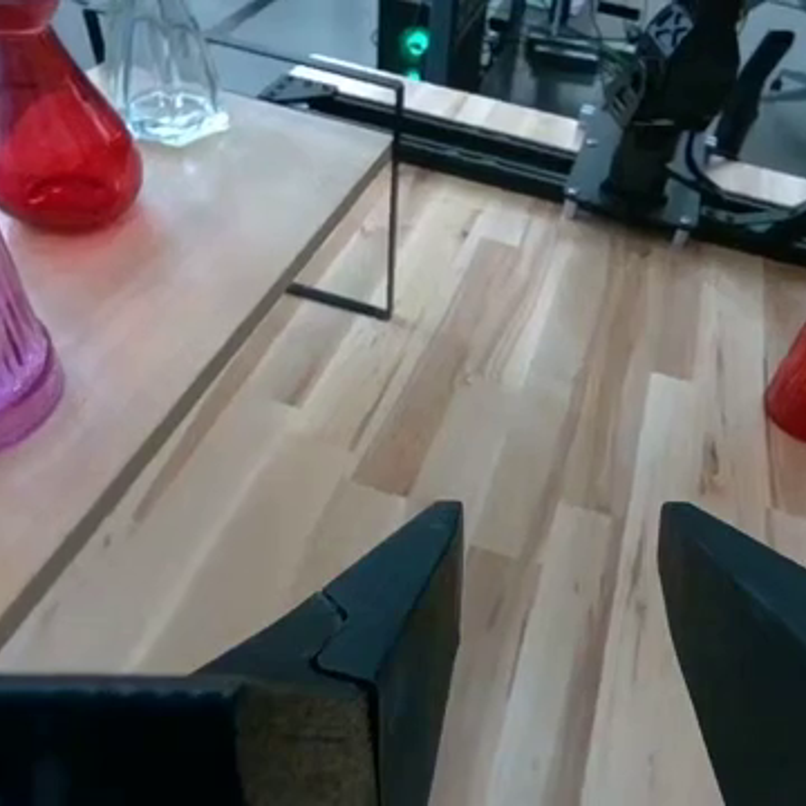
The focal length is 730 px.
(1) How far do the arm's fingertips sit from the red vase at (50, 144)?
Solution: around 32.7 cm
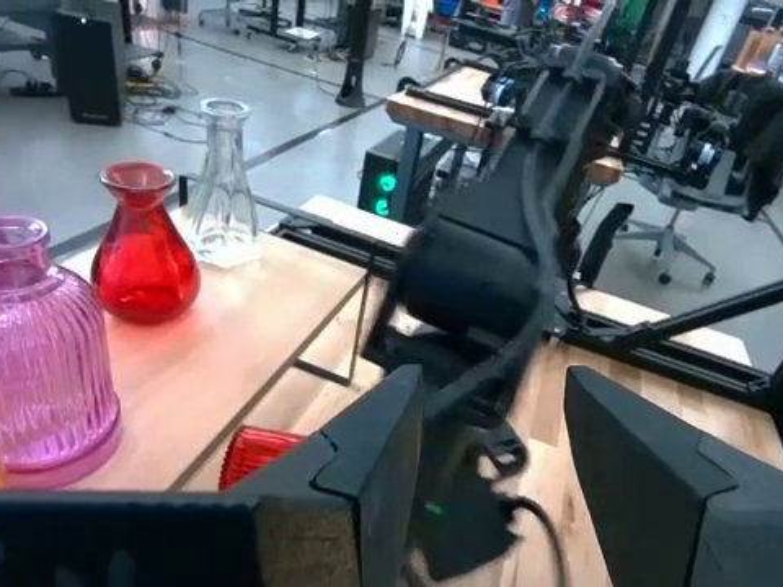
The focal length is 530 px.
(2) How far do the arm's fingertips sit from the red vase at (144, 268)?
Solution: around 33.2 cm
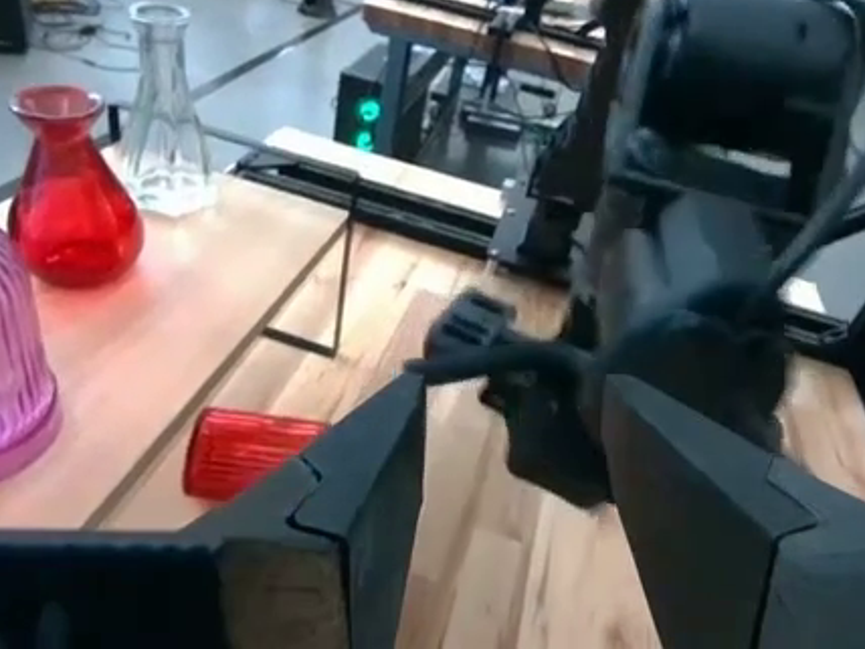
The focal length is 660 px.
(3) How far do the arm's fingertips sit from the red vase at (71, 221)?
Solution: around 33.9 cm
